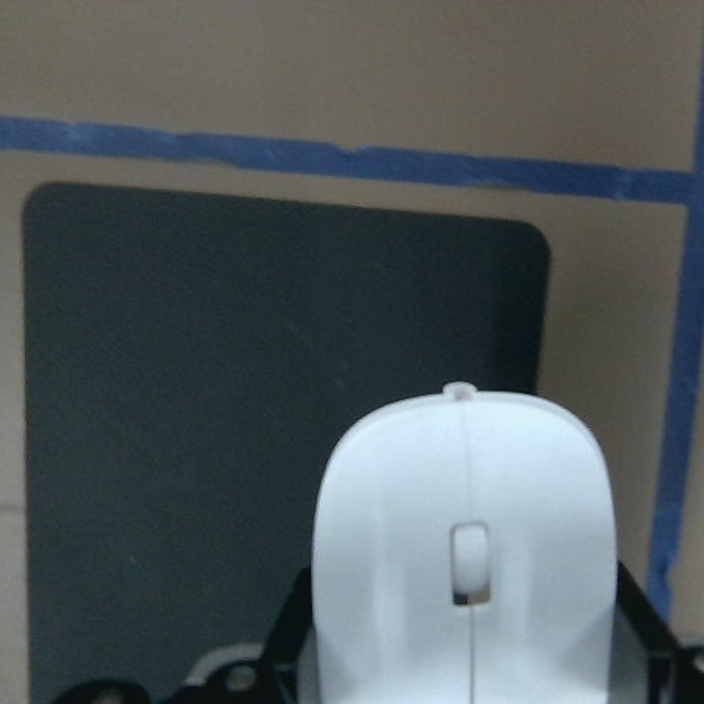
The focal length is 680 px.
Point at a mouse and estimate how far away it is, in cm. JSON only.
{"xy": [465, 563], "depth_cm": 12.3}
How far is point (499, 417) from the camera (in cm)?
12.3
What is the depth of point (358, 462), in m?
0.122
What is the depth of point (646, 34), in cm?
20.0
